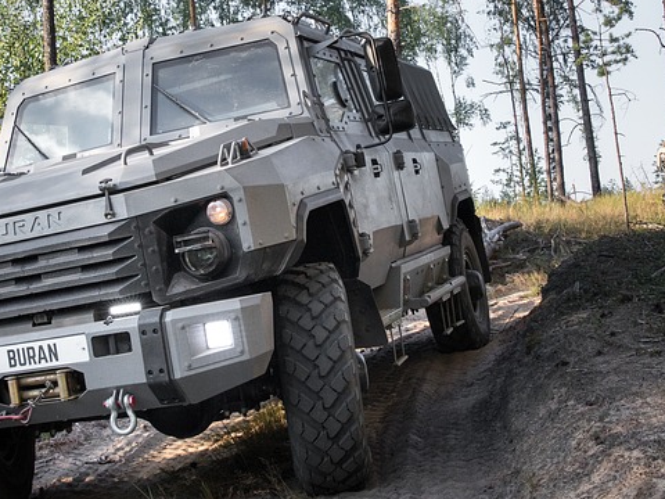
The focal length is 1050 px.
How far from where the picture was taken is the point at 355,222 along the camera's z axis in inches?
210

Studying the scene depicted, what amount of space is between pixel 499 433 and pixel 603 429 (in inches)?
42.3

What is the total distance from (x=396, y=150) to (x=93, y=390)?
285 cm

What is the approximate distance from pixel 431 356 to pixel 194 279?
4332 mm

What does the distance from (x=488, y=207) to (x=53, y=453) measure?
15.7 m

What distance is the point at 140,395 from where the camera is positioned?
4348 millimetres

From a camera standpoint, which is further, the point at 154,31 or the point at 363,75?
the point at 154,31

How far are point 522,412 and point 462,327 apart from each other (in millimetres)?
2372

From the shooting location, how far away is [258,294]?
4.48m

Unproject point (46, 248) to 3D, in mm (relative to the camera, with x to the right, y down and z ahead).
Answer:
(-1237, -7, 4509)

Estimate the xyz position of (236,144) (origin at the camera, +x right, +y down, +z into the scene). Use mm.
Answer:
(-425, -463, 4574)

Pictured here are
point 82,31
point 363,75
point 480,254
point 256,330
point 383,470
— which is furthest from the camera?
point 82,31

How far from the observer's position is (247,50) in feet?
19.0

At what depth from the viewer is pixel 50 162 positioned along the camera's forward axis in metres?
5.81

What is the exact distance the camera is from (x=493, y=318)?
10.2 meters

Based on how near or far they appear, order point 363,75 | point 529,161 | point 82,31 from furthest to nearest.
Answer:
point 529,161 > point 82,31 > point 363,75

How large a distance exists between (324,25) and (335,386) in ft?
8.14

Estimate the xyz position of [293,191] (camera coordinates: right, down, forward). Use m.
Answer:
(-0.18, -0.26, 4.69)

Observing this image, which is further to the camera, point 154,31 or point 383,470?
point 154,31

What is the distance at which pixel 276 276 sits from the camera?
15.5 ft

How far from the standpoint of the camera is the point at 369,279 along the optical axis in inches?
220

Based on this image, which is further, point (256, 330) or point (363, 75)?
point (363, 75)

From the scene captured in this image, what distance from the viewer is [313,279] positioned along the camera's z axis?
189 inches
